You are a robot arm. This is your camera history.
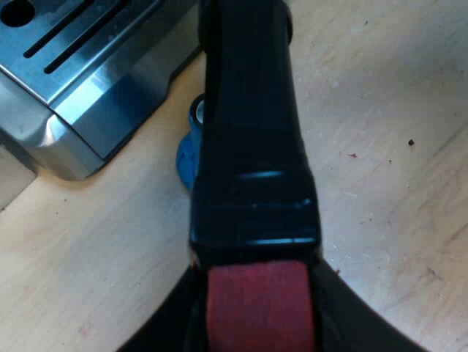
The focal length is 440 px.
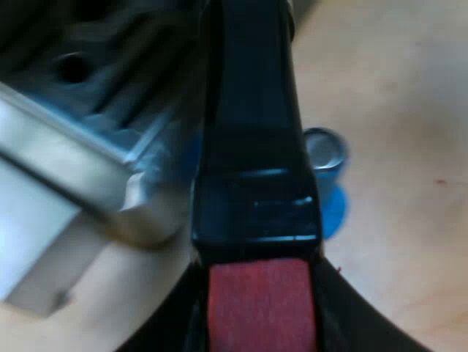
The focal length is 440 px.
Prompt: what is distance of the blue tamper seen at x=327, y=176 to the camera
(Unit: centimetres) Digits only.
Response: 19.5

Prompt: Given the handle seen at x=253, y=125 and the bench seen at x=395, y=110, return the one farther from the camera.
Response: bench

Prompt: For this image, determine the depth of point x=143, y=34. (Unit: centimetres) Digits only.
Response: 23.6

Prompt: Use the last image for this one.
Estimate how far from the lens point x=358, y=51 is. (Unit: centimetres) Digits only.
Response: 30.4

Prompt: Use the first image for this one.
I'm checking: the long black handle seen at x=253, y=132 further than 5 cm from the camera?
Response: yep

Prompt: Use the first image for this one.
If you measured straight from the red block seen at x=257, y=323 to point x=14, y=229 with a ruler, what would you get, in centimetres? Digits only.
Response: 22.7

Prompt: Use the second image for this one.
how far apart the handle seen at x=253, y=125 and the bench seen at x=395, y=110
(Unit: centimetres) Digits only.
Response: 21.5

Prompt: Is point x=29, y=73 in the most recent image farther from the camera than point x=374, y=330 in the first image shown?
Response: yep

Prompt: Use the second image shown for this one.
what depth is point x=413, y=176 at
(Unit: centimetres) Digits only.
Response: 26.6

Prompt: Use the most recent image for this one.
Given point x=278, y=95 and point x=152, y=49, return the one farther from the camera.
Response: point x=152, y=49

